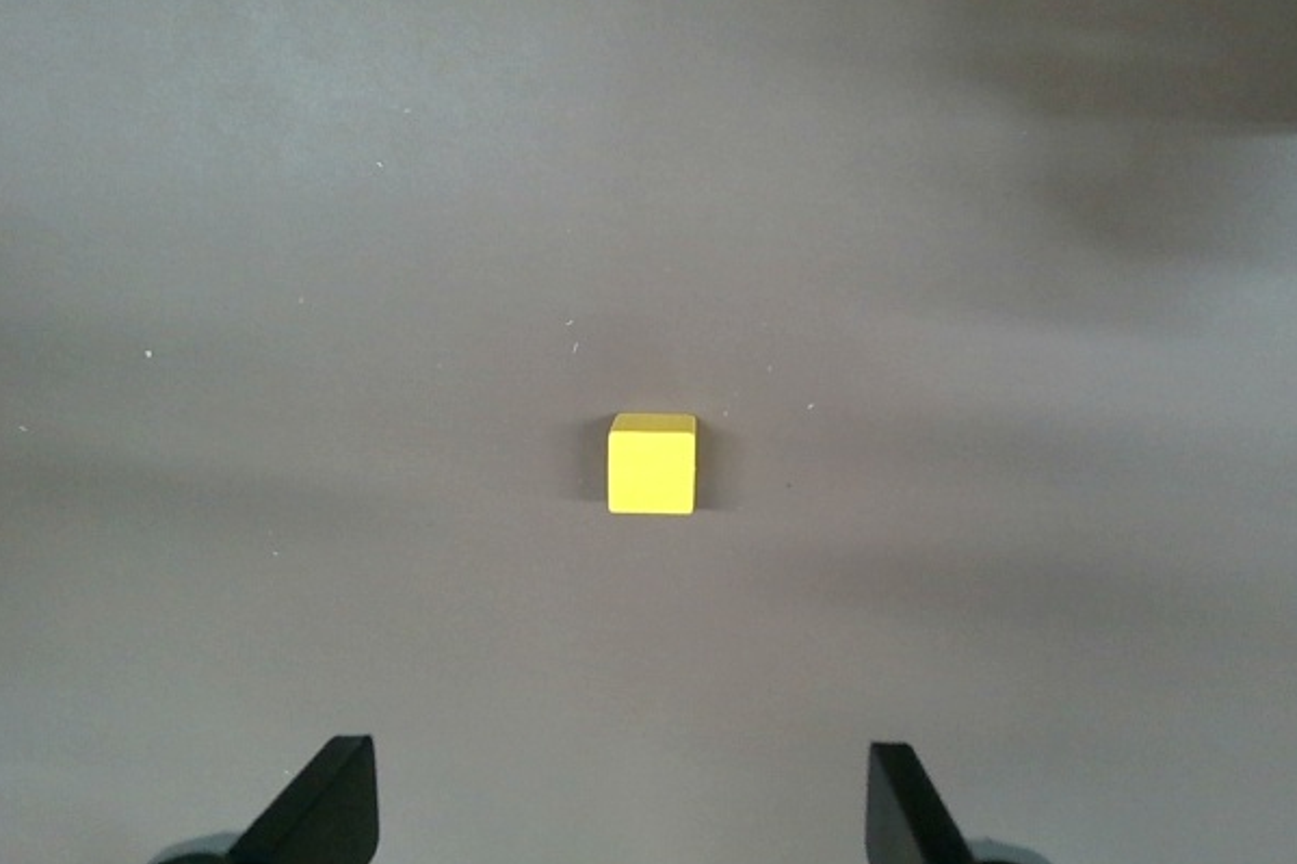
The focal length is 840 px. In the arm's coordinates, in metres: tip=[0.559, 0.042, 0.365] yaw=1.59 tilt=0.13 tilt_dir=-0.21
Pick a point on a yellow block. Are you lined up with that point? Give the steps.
Yellow block: pixel (648, 444)
Where the gripper would land: (679, 412)
Gap right in the image ≈ -0.017 m
Gap up in the image ≈ -0.011 m
Image right, in the arm's axes = (cos(yaw), sin(yaw)) = (cos(1.59), sin(1.59)) = (-0.019, 1.000)
Image up, in the arm's axes = (-sin(yaw), cos(yaw)) = (-1.000, -0.019)
Move = gap right * image right + gap up * image up = -0.017 * (-0.019, 1.000) + (-0.011) * (-1.000, -0.019) = (0.011, -0.017) m
Target = tip + move = (0.559, 0.042) + (0.011, -0.017) = (0.570, 0.025) m
Length of the move = sqrt(0.011^2 + (-0.017)^2) = 0.02025 m
Lined up (within 0.02 m)? 0.02025 >= 0.02, so no
